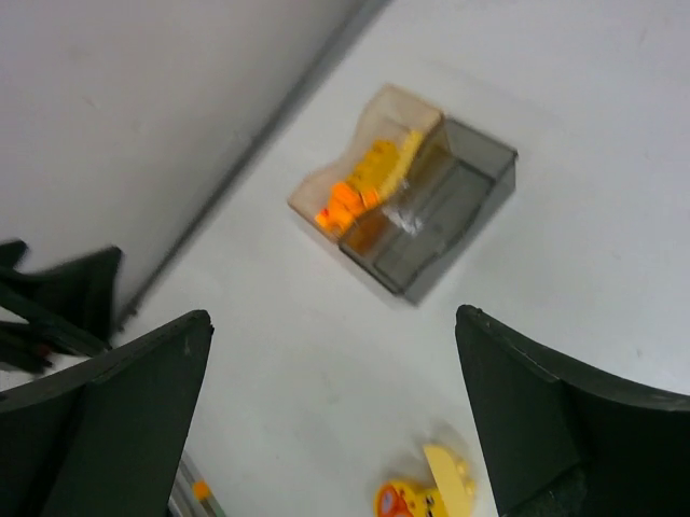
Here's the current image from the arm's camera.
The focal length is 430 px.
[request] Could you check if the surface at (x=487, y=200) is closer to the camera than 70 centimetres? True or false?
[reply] true
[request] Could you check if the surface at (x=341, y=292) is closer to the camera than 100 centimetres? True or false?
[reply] true
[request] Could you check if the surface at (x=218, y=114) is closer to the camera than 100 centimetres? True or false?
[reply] true
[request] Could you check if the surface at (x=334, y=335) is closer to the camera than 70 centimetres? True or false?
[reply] true
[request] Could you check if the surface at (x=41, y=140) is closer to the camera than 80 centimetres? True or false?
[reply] true
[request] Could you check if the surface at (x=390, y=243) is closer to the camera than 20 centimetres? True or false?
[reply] false
